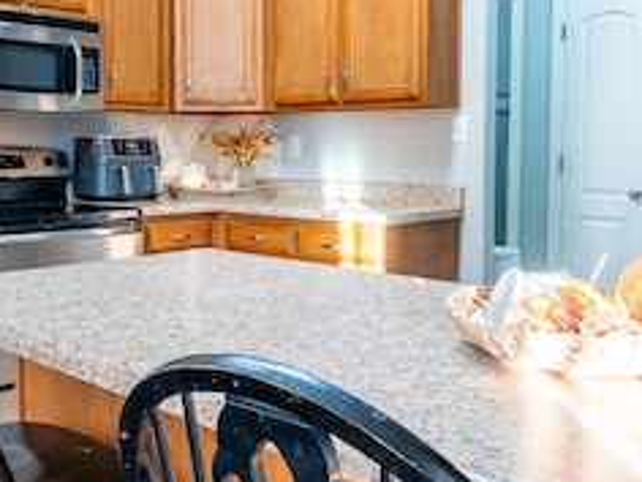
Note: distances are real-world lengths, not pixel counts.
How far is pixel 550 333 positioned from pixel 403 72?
273 cm

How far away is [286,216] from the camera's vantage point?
352 centimetres

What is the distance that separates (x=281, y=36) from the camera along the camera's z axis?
3.90 meters

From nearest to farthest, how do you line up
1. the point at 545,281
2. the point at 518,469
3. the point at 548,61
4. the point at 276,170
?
1. the point at 518,469
2. the point at 545,281
3. the point at 276,170
4. the point at 548,61

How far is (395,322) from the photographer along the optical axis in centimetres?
121

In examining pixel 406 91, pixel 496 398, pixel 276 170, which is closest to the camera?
pixel 496 398

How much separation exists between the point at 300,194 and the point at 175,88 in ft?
3.02

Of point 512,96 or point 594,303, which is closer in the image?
point 594,303

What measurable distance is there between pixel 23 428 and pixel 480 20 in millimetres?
2885

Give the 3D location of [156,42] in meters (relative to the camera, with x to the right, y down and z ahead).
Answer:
(-0.83, -0.99, 3.76)

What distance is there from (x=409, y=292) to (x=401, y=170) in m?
2.55

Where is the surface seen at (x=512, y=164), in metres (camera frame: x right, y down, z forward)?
(1.16, -0.50, 5.11)

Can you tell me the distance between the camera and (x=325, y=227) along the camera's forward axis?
3.45m

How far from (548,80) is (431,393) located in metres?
4.68

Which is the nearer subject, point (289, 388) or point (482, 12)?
point (289, 388)

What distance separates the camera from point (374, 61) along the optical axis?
11.9 feet

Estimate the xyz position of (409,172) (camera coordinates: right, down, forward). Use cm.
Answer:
(41, -35, 394)

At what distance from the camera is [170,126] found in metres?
4.23

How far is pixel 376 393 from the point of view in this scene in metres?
0.87

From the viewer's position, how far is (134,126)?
4.05m

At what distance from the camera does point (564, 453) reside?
2.42 feet

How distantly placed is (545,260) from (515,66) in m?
1.26

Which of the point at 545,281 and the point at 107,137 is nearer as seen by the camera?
the point at 545,281
